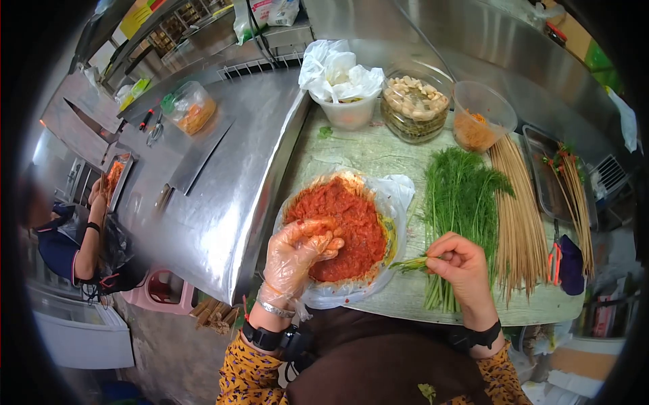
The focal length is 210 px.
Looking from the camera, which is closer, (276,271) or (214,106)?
(276,271)

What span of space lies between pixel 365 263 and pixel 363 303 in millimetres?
97

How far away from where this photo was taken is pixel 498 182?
0.378 metres

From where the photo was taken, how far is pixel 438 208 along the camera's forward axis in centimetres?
39.0

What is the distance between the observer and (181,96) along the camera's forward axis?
16.95 inches

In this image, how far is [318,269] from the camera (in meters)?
0.347

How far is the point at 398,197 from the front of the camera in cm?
40.4

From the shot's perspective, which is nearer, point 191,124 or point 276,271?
point 276,271

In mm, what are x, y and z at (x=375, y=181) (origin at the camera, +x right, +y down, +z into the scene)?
(84, -67, 416)

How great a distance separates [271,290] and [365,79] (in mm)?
445

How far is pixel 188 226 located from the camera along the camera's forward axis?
13.87 inches

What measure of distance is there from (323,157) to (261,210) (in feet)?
0.681

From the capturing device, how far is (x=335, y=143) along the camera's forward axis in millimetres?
496

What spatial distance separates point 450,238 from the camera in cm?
24.5

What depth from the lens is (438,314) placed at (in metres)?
0.338

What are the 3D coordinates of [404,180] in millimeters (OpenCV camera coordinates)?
(145, -71, 414)

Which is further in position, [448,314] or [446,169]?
[446,169]

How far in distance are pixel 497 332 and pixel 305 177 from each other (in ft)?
1.645

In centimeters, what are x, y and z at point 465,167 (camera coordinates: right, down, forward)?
(28.5, -10.2, 38.0)

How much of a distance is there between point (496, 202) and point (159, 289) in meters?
1.776

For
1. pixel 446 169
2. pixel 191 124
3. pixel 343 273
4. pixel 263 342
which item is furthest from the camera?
pixel 191 124

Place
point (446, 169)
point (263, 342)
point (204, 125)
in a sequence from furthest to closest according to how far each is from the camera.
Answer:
point (204, 125) > point (446, 169) > point (263, 342)

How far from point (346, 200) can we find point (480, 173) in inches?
13.11
